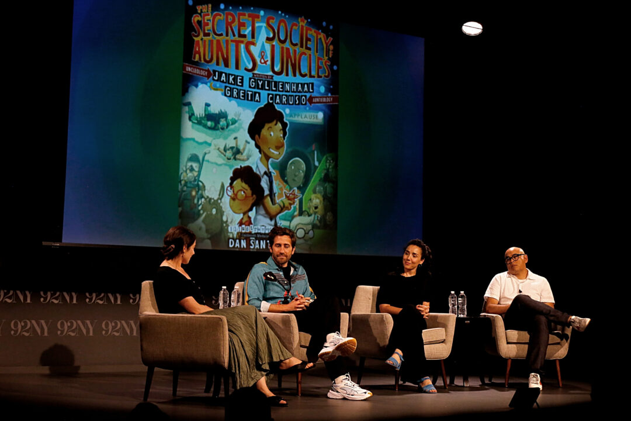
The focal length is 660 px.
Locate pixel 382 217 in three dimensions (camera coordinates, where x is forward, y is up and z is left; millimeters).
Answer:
(6828, -75, -695)

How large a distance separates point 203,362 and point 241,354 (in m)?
0.21

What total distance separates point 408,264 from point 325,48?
2737 millimetres

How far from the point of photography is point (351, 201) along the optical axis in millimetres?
6676

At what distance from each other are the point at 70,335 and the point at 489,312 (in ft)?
11.5

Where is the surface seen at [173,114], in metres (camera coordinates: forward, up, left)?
(5.97, 0.86, 1.28)

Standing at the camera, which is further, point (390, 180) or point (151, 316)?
point (390, 180)

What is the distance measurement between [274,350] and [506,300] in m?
2.45

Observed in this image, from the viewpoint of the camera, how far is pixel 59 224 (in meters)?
5.45

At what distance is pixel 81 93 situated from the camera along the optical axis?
5598mm

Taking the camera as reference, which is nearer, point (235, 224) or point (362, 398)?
point (362, 398)

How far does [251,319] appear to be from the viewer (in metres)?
3.76

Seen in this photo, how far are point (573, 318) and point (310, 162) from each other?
282 cm

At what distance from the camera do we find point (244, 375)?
3617 millimetres

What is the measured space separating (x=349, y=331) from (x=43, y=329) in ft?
8.40

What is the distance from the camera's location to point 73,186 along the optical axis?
18.1ft

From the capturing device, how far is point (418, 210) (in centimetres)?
701

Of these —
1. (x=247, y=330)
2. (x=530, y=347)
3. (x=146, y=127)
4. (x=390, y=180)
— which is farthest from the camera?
(x=390, y=180)

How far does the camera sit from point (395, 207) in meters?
6.90

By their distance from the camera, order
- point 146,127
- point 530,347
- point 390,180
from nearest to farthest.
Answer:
point 530,347 < point 146,127 < point 390,180

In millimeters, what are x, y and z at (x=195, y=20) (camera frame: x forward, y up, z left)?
(6102, 1750, 1105)

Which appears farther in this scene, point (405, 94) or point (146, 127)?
point (405, 94)

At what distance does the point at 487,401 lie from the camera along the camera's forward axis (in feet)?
13.6
